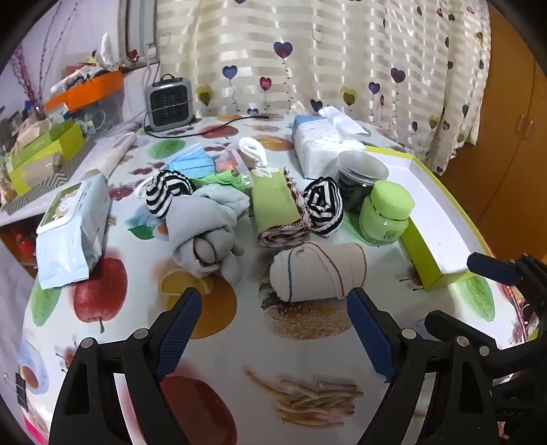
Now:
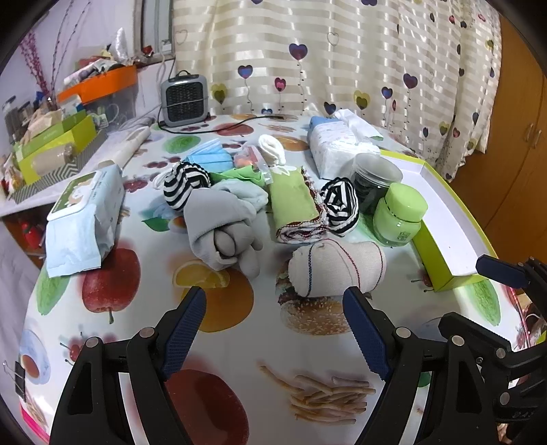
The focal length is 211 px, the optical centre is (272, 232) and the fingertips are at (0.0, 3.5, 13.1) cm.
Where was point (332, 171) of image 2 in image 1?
[316, 170]
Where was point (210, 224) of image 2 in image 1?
[191, 231]
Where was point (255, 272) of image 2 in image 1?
[236, 278]
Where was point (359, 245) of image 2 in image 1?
[342, 247]
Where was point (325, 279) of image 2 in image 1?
[306, 284]
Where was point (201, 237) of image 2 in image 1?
[181, 246]
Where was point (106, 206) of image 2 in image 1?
[92, 217]
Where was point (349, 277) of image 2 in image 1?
[331, 281]
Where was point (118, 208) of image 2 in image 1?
[105, 218]
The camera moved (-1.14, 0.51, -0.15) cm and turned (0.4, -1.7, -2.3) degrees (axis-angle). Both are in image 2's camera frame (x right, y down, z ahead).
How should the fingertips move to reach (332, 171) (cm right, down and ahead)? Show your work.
Match in image 1: (316, 170)
Lens distortion: small
Without the rotation = (316, 170) rotated by (-0.4, 1.7, 2.3) degrees = (325, 173)
Disparity in x = 325 - 332 = -7 px, too small to triangulate
Estimated depth ≈ 28.7 cm
Right of the camera ≈ 8.6 cm
Down from the camera ≈ -8.8 cm
Offset = (right, down, depth) - fingertips = (8.6, -8.8, 28.7) - (0.0, 3.5, 13.1) = (8.6, -12.3, 15.6) cm
If I closed now, would that point be between the fingertips? no
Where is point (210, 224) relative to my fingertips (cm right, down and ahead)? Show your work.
Match in image 1: (191, 231)
Lens distortion: too large to triangulate
Estimated depth ≈ 16.3 cm
Right of the camera = (x - centre x) × depth / focal length = (210 - 272) × 16.3 / 211 = -4.8 cm
Down from the camera = (y - centre y) × depth / focal length = (224 - 232) × 16.3 / 211 = -0.6 cm
Offset = (right, down, depth) - fingertips = (-4.8, -0.6, 16.3) - (0.0, 3.5, 13.1) = (-4.8, -4.1, 3.2) cm
If I closed now, would that point be between the fingertips? no
